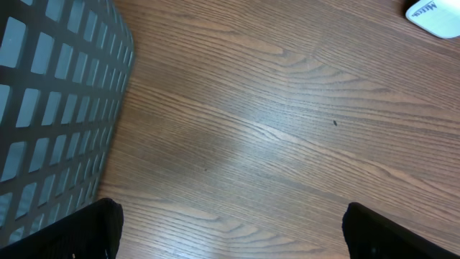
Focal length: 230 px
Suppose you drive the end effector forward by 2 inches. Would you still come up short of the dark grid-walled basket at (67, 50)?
Yes.
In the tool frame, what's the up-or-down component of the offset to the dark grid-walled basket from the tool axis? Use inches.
Target offset 1.9 inches up.
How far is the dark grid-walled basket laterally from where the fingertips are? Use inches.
Estimate: 5.0 inches to the left.
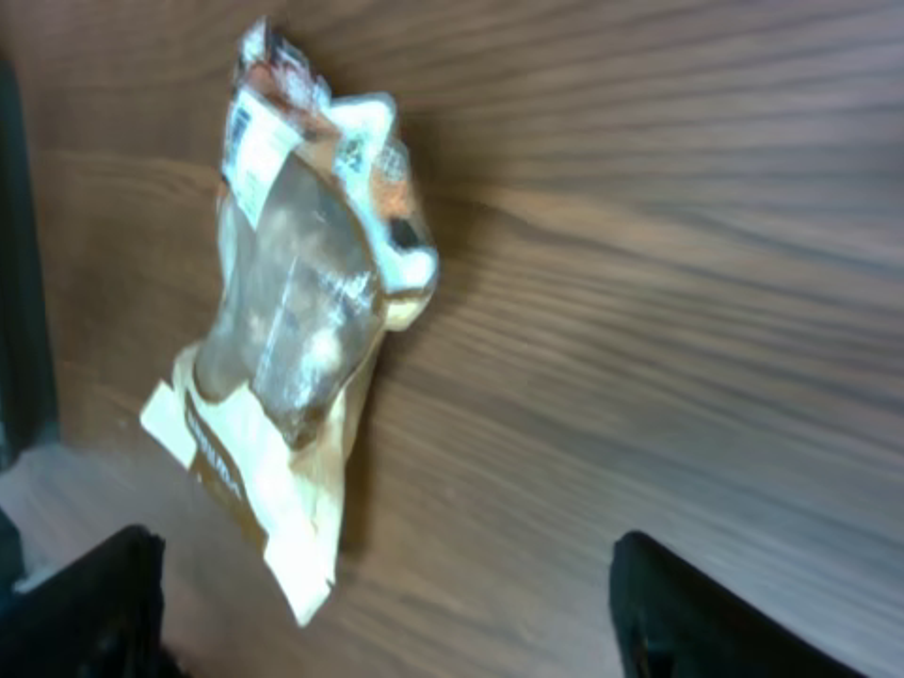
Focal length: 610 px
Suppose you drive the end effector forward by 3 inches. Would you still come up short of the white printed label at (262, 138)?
Yes.
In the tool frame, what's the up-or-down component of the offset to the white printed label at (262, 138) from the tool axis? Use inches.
Target offset 1.7 inches up.
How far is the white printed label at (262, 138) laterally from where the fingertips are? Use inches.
Estimate: 2.1 inches to the left.
